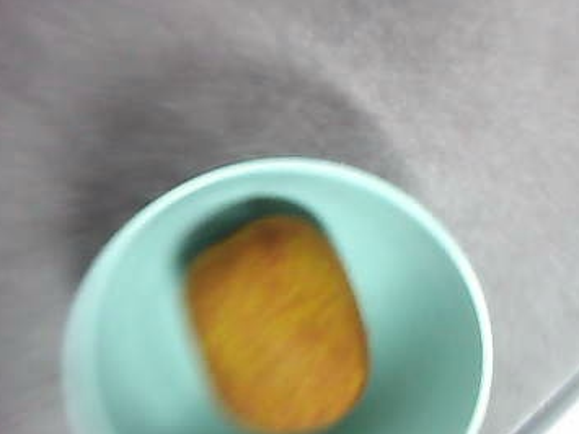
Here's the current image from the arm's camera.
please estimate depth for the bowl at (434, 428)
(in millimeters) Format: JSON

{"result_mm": 235}

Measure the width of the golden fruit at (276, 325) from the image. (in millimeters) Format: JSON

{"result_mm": 52}

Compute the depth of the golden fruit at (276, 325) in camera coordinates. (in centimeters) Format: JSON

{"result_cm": 22.5}

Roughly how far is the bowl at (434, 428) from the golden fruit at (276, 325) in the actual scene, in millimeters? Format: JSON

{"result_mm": 61}

